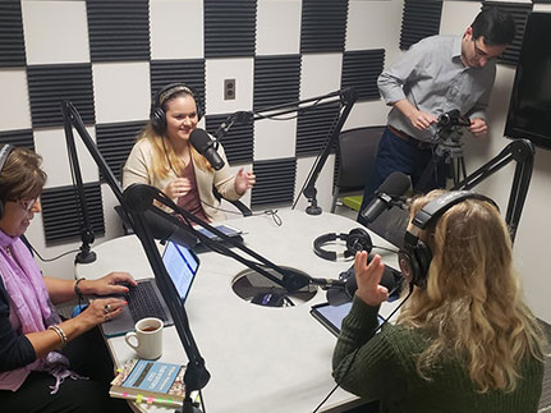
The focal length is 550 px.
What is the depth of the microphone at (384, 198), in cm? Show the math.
Edges: (407, 175), (365, 225)
True size across the line of sight ≈ 22.3 cm
Apparent size = √((407 − 365)² + (225 − 175)²) = 65 px
Distance from the camera = focal length × true size ÷ apparent size = 550 × 22.3 ÷ 65 = 188.7 cm
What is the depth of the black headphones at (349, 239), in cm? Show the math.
Edges: (313, 250), (371, 239)
True size across the line of sight ≈ 23.3 cm
Apparent size = √((371 − 313)² + (250 − 239)²) = 59 px
Distance from the camera = focal length × true size ÷ apparent size = 550 × 23.3 ÷ 59 = 217.2 cm
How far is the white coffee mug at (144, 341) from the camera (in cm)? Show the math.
Edges: (146, 317), (146, 359)
True size across the line of sight ≈ 11.5 cm
Apparent size = 359 − 317 = 42 px
Distance from the camera = focal length × true size ÷ apparent size = 550 × 11.5 ÷ 42 = 150.6 cm
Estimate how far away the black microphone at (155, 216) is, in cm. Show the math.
Edges: (137, 184), (191, 249)
True size across the line of sight ≈ 18.1 cm
Apparent size = √((191 − 137)² + (249 − 184)²) = 85 px
Distance from the camera = focal length × true size ÷ apparent size = 550 × 18.1 ÷ 85 = 117.1 cm
